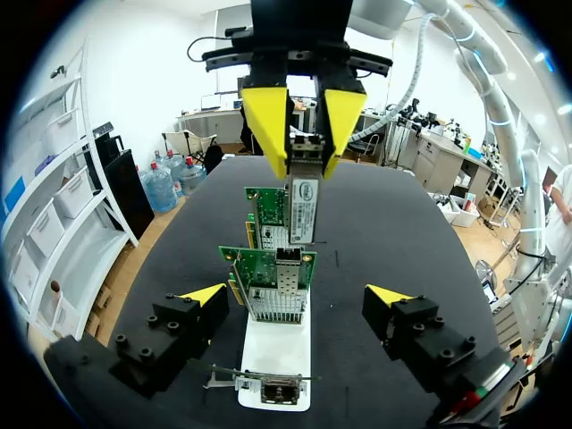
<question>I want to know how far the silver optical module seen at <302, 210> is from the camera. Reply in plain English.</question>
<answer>About 0.088 m from the camera.</answer>
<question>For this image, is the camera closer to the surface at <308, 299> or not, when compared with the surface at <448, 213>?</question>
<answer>Yes.</answer>
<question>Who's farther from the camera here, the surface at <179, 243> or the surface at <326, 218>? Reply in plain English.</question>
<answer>The more distant is the surface at <326, 218>.</answer>
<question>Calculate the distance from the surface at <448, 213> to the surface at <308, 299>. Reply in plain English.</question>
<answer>approx 1.922 m</answer>
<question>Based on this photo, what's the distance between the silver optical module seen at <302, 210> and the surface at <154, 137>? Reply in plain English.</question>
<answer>Roughly 2.434 m.</answer>
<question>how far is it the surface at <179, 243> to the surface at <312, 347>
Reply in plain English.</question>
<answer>Roughly 0.288 m in a straight line.</answer>
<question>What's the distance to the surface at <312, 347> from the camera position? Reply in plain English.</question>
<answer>Looks like 0.191 m.</answer>
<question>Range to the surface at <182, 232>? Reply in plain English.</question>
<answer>About 0.328 m from the camera.</answer>
